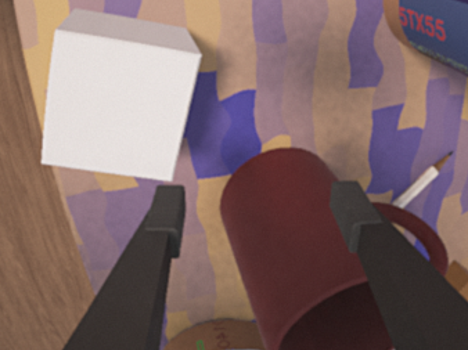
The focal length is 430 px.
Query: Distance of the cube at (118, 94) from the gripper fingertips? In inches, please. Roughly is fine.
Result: 2 inches
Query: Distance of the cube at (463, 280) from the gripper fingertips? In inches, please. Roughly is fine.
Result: 10 inches
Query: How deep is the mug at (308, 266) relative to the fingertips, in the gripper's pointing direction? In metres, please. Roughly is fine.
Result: 0.01 metres
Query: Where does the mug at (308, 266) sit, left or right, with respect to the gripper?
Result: Right
